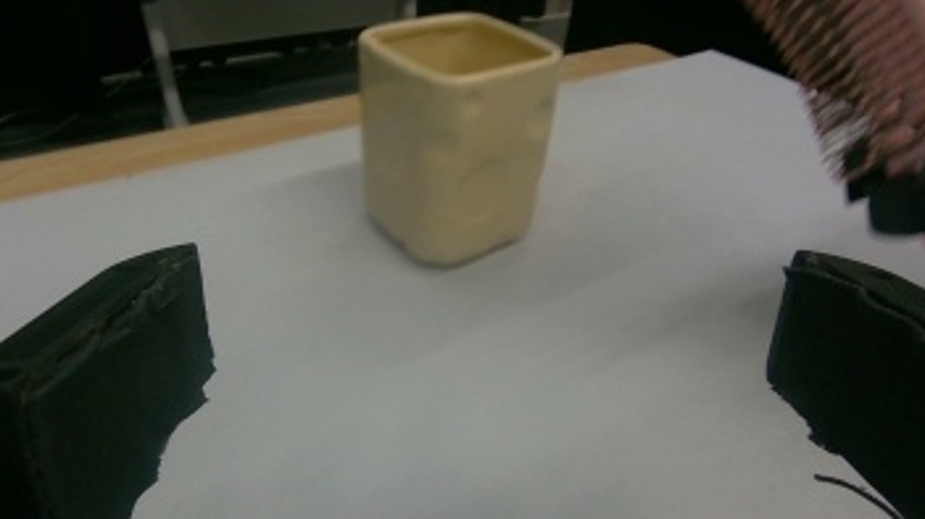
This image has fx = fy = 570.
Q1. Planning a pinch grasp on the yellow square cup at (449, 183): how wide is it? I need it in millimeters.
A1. around 98 millimeters

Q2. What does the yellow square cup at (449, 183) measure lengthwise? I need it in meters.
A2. around 0.138 meters

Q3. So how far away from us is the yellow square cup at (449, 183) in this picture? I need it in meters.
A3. around 0.276 meters

